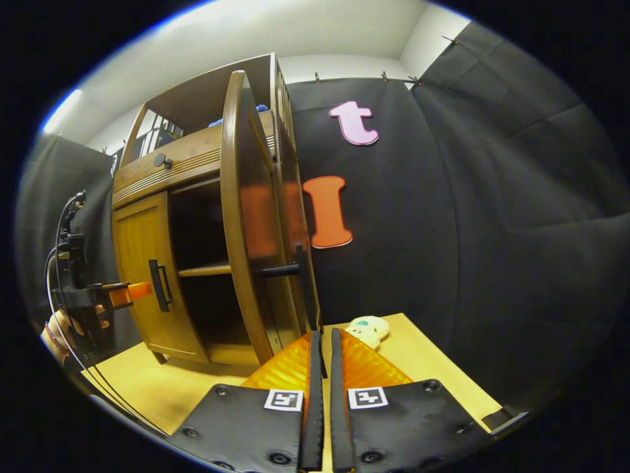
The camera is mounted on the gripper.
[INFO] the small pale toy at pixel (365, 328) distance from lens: 46.7 cm
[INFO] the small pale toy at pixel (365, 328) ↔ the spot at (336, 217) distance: 42.7 cm
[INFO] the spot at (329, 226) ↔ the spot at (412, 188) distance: 35.1 cm
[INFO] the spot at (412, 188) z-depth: 69.7 cm
